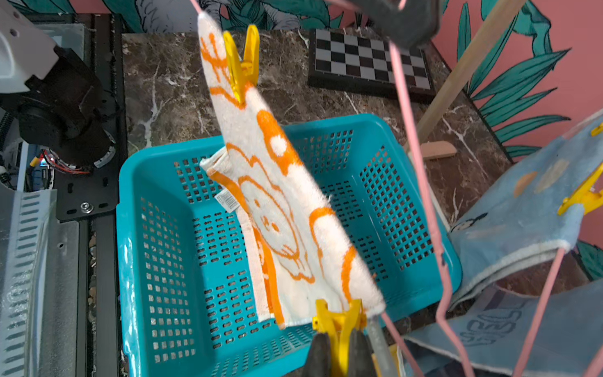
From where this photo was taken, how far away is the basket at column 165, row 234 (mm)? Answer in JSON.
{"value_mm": 360}
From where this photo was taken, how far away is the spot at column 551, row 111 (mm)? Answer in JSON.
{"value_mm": 483}
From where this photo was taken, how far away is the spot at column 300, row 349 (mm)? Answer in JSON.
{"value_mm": 264}
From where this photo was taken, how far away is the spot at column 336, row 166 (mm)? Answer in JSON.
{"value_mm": 461}
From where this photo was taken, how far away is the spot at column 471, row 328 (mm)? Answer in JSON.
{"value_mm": 293}
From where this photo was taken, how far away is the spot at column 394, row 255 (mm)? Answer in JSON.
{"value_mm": 401}
